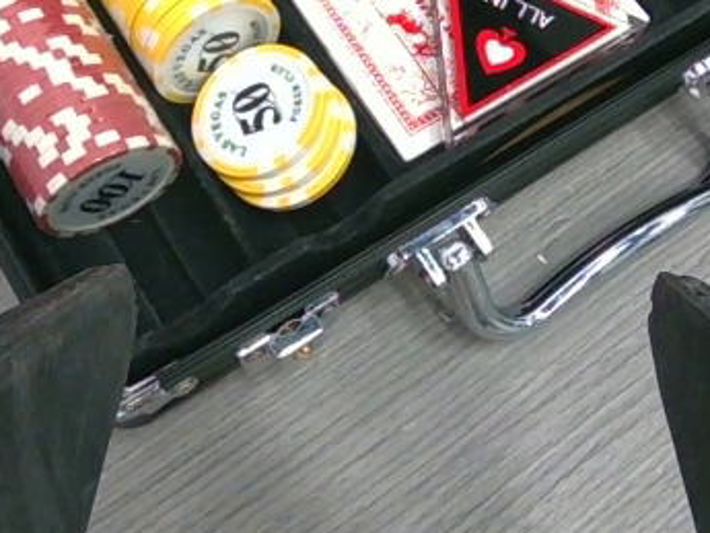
Operator: From this vantage point, how far off is the spot at (x=708, y=136), in cm?
Robot: 27.7 centimetres.
Operator: What's the distance to the spot at (x=544, y=128) from the camera position, in cm?
Robot: 24.4 centimetres.
Operator: Compute the norm of the vector from the spot at (x=447, y=48) to the spot at (x=708, y=136). (in cm)
Robot: 9.6 centimetres.
Operator: Between the spot at (x=31, y=484) and the spot at (x=447, y=48), which is nearer the lens?
Robot: The spot at (x=31, y=484).
